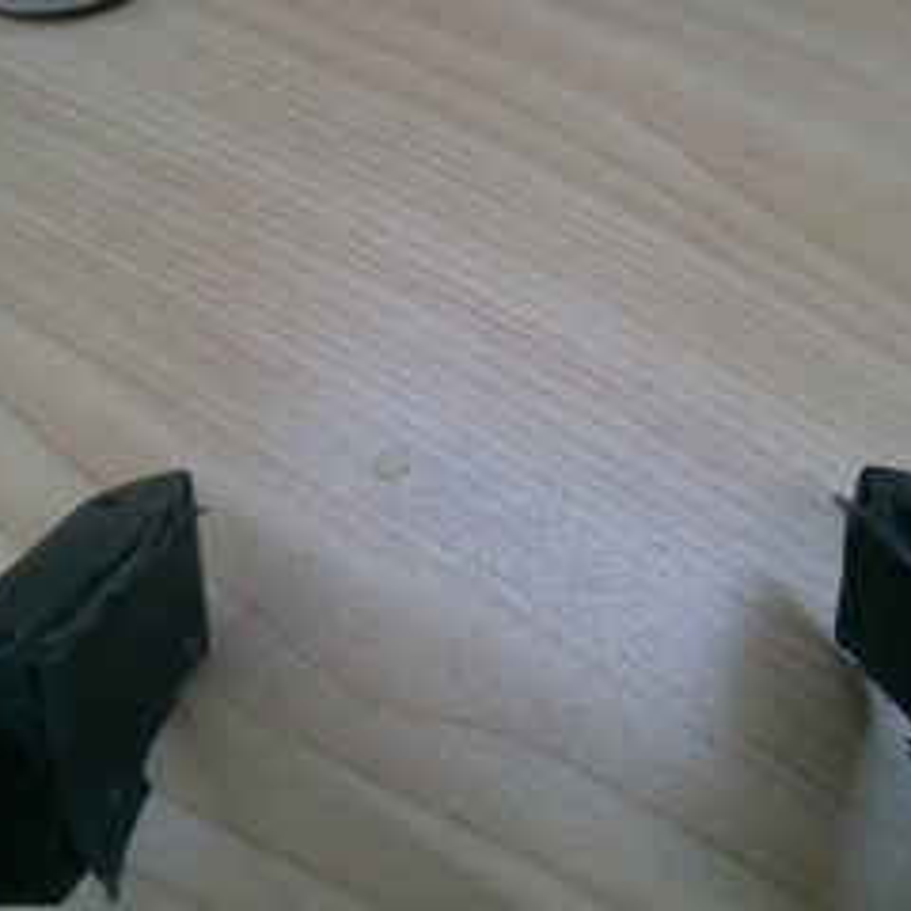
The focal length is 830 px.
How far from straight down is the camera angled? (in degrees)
29°
